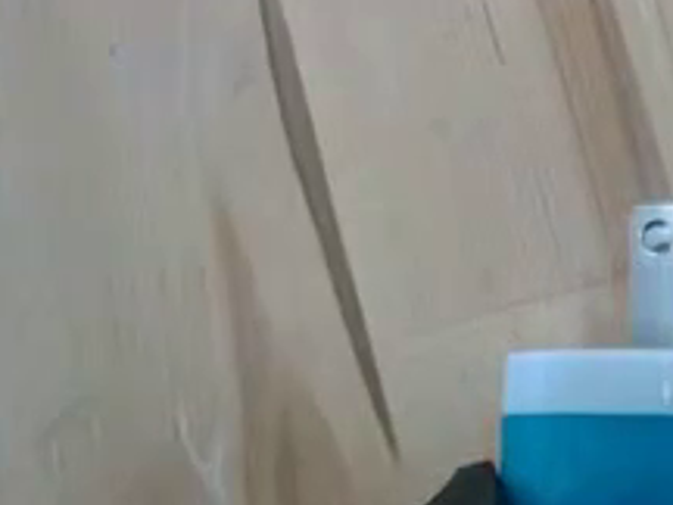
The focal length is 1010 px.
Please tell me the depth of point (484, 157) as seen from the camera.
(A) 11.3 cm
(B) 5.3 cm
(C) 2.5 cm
A

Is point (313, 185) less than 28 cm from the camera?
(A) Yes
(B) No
A

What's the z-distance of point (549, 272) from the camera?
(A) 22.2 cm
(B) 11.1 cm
B

